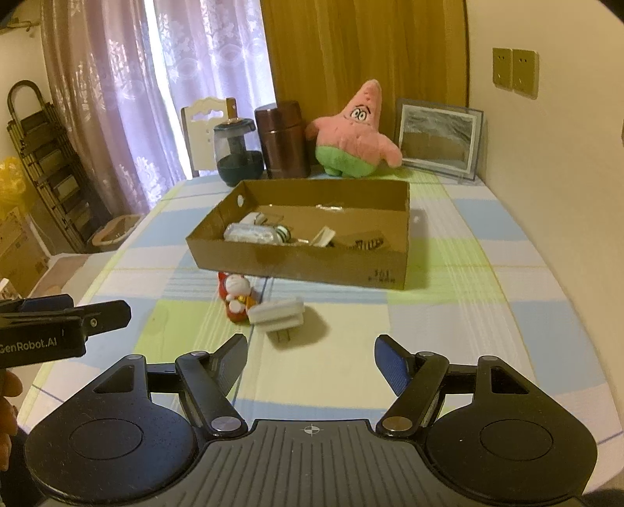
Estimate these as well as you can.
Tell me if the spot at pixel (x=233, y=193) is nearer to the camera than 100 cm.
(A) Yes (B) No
A
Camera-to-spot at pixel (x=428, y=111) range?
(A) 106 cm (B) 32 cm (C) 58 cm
C
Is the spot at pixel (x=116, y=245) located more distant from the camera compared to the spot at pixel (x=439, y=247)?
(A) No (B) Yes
B
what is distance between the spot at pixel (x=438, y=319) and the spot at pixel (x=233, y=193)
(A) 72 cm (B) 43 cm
B
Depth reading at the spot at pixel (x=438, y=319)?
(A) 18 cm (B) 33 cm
B
